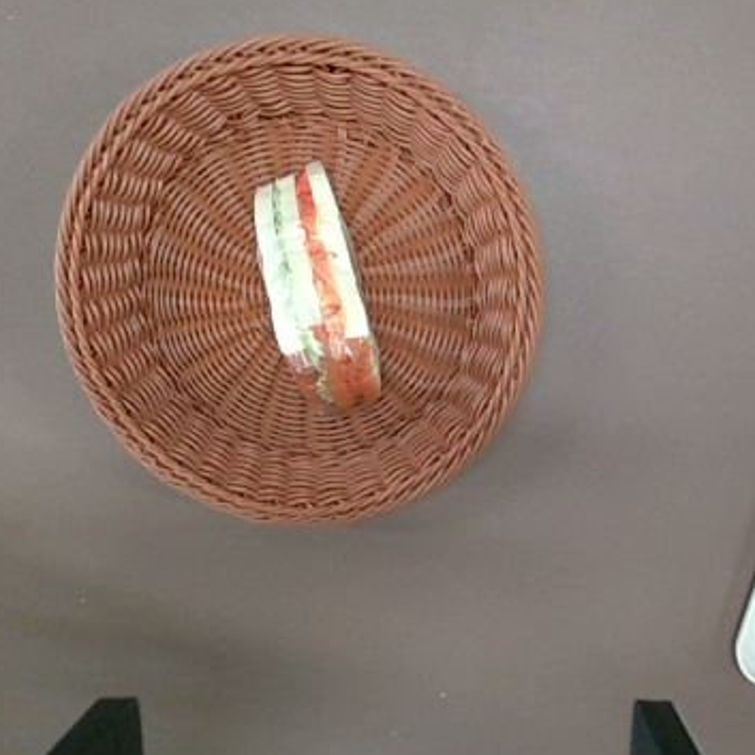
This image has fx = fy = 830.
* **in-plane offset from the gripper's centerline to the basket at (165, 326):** 17.6 cm left; 6.6 cm up
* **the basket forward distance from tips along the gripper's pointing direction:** 39.8 cm
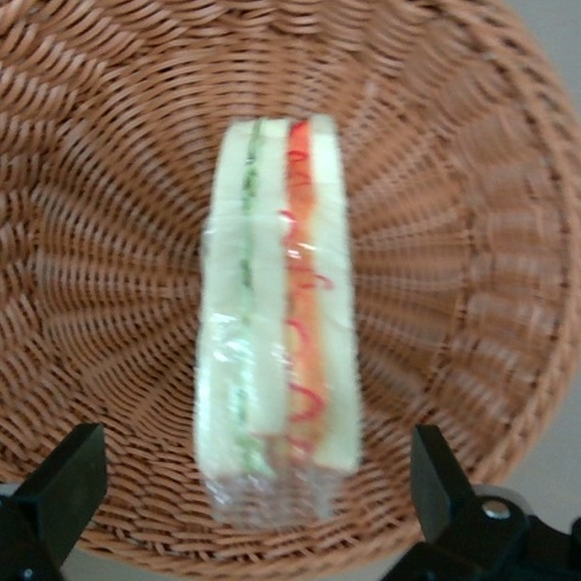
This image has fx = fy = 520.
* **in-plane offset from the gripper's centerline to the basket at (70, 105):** 9.1 cm left; 11.2 cm up
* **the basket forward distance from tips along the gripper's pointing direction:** 8.9 cm
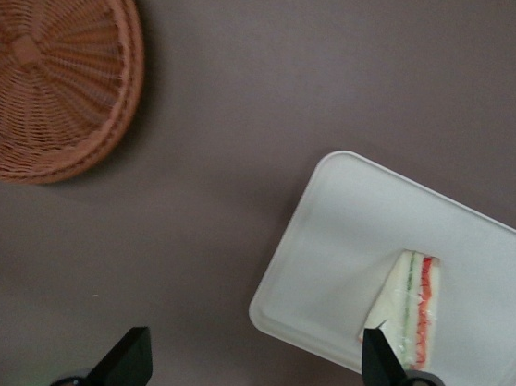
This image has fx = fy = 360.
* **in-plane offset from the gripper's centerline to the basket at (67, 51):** 23.3 cm left; 19.7 cm up
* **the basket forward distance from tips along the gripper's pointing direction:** 27.6 cm
